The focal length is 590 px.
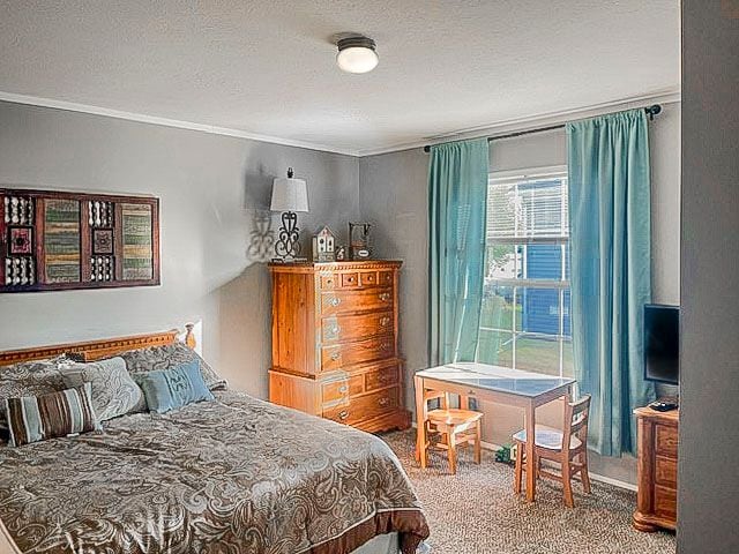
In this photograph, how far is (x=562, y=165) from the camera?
410 centimetres

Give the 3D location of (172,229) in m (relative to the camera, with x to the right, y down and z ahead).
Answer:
(-1.42, -0.35, 4.25)

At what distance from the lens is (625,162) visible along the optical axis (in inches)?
145

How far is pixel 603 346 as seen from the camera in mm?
3775

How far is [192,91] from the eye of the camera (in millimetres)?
3436

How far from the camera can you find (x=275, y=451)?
8.82 feet

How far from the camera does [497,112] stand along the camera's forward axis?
159 inches

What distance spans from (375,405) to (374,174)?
2092 millimetres

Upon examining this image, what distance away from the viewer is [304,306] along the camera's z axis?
14.9 feet

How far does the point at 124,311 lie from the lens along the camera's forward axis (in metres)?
3.99

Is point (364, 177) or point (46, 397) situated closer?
point (46, 397)

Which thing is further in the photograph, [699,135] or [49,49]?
[49,49]

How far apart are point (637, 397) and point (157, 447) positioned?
9.17 ft

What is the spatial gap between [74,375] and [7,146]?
4.70ft

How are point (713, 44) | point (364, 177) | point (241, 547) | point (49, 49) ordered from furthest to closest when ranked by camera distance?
point (364, 177)
point (49, 49)
point (241, 547)
point (713, 44)

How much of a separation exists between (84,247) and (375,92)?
210 centimetres

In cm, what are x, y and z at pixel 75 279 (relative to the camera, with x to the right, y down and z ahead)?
(-187, 2, 375)

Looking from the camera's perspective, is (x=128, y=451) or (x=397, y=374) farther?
(x=397, y=374)

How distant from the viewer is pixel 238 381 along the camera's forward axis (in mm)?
4660

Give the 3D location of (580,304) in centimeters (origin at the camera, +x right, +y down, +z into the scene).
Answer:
(140, 18, 391)

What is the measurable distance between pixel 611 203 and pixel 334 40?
2.13 metres

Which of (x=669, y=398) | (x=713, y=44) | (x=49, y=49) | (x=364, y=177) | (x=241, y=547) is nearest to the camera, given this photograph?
(x=713, y=44)

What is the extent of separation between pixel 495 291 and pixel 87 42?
3219 mm
